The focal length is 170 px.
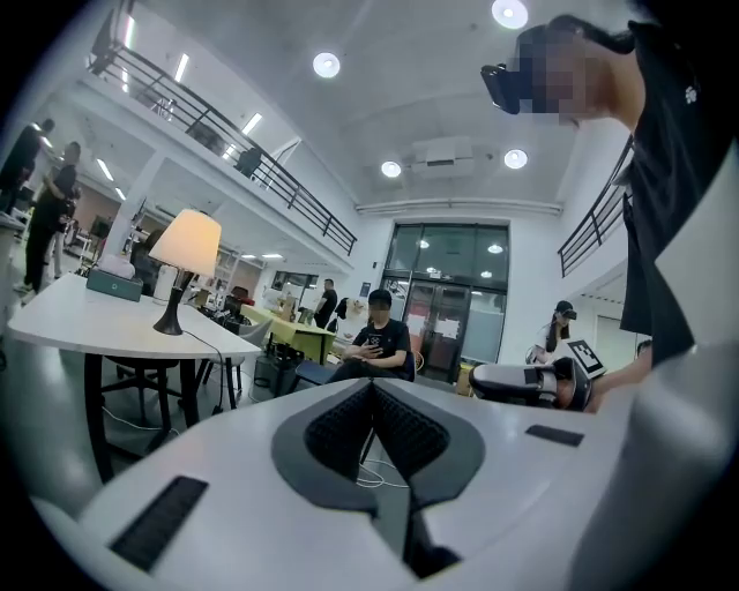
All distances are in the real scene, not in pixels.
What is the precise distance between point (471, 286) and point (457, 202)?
2.31 metres

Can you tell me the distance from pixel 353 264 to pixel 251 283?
3331mm

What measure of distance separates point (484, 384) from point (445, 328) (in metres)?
4.36

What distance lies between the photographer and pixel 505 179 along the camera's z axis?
3.25 m

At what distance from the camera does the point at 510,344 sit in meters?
3.18

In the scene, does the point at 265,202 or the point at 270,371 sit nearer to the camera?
the point at 270,371

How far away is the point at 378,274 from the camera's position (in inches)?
196.88

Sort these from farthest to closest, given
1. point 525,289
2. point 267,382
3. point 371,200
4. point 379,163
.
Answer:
1. point 371,200
2. point 379,163
3. point 525,289
4. point 267,382

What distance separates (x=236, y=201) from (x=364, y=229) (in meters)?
3.87

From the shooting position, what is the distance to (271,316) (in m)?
1.65

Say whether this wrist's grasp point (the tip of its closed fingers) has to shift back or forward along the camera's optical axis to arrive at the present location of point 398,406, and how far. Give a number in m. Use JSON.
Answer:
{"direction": "back", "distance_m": 0.030}

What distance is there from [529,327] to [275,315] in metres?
4.78

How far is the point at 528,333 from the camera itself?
303.0 cm

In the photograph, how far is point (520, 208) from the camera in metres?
3.44

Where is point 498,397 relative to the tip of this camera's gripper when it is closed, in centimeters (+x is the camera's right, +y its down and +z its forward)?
(14.3, 6.6, 4.9)

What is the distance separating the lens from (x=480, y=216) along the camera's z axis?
4010 millimetres

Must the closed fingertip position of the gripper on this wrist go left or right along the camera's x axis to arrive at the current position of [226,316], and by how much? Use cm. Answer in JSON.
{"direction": "left", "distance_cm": 223.0}

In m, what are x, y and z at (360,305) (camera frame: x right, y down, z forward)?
(-0.222, 0.272, 4.843)

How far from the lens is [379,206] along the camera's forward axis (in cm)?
501.4

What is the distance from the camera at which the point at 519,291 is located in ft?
10.89

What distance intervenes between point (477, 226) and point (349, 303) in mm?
4291

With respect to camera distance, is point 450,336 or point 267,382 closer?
point 267,382

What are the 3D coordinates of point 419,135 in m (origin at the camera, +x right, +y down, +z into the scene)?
(1.112, -3.505, 2.952)

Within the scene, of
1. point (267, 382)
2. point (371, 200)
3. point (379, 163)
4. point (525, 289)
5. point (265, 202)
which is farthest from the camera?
point (371, 200)

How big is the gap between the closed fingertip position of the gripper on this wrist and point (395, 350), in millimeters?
1238

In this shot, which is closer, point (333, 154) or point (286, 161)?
point (286, 161)

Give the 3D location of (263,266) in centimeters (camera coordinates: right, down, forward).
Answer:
(-342.7, -96.8, 518.6)
